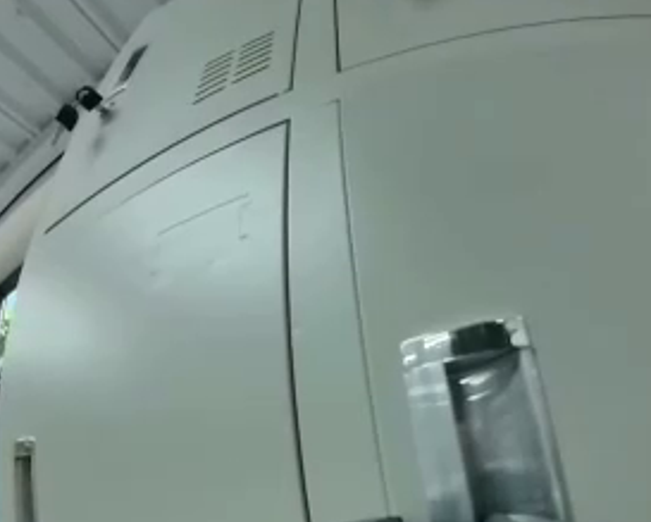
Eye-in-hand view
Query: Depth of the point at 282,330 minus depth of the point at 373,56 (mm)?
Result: -69 millimetres
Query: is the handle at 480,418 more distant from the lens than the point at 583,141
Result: no
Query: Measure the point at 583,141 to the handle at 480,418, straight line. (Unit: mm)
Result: 123 millimetres
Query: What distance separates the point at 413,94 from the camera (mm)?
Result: 181 millimetres
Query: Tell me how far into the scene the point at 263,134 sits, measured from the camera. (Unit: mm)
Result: 214 millimetres
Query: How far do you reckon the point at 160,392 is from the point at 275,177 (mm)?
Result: 115 millimetres
